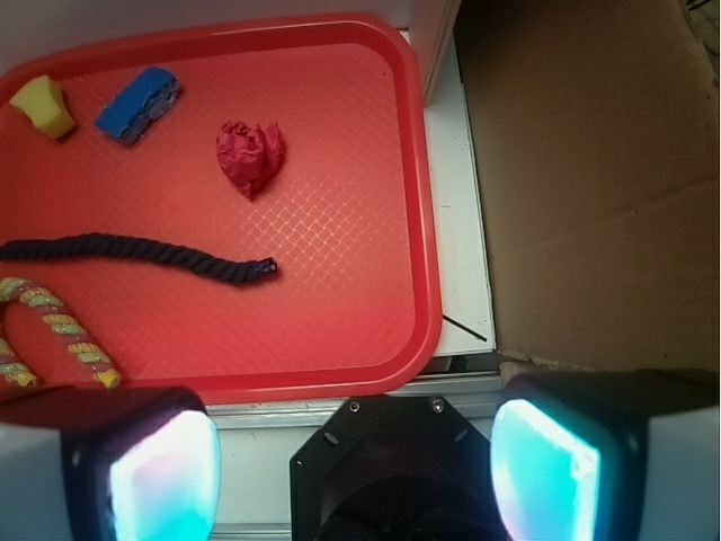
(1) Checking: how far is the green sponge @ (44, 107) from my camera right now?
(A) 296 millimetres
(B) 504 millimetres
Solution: A
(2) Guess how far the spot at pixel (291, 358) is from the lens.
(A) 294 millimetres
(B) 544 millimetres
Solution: A
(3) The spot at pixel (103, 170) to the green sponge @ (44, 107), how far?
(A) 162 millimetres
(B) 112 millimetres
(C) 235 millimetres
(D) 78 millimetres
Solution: D
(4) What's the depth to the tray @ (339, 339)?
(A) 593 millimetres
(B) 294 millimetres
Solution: B
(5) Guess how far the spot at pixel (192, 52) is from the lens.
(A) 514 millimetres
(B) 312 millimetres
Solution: B
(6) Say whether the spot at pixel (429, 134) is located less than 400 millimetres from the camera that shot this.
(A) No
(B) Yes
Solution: B
